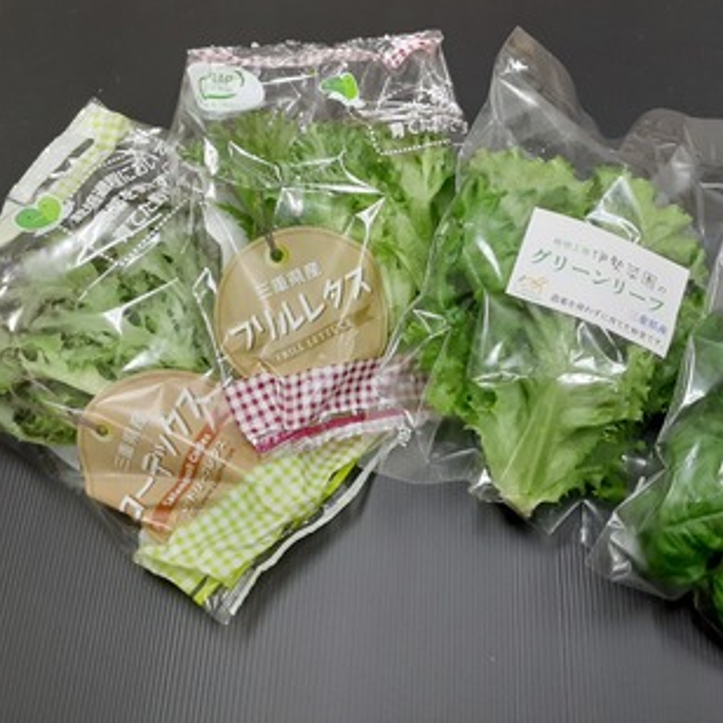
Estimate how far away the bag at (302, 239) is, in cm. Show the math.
Edges: (282, 43), (282, 402)
Actual size ≈ 22.9 cm
Size in the image = 402 − 43 = 359 px
Focal length ≈ 880 px
Depth = focal length × actual size ÷ size in the image = 880 × 22.9 ÷ 359 = 56.1 cm
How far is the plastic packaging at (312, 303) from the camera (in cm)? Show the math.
Edges: (291, 43), (245, 588)
Actual size ≈ 34.9 cm
Size in the image = √((291 − 245)² + (588 − 43)²) = 547 px
Depth = focal length × actual size ÷ size in the image = 880 × 34.9 ÷ 547 = 56.1 cm
